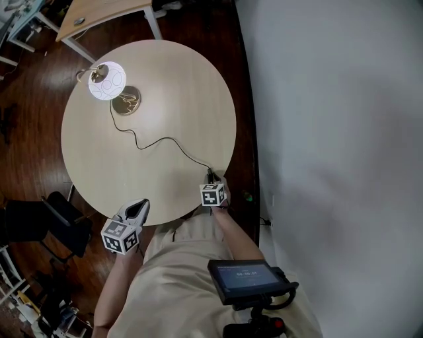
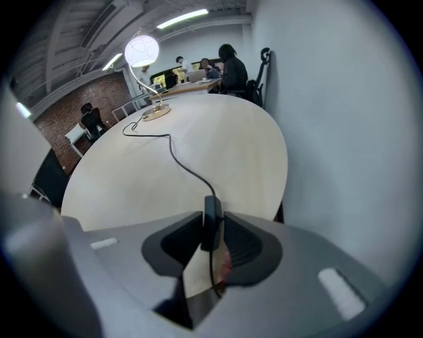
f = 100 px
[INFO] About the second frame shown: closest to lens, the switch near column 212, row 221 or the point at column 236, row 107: the switch near column 212, row 221
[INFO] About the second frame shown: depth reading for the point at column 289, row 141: 66.8 centimeters
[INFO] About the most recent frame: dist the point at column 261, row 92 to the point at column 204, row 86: 82.0 centimeters
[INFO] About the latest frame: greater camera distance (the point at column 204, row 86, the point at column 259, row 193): the point at column 204, row 86
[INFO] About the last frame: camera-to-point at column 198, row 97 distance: 55.2 centimeters
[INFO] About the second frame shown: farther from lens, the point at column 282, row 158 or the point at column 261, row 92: the point at column 261, row 92
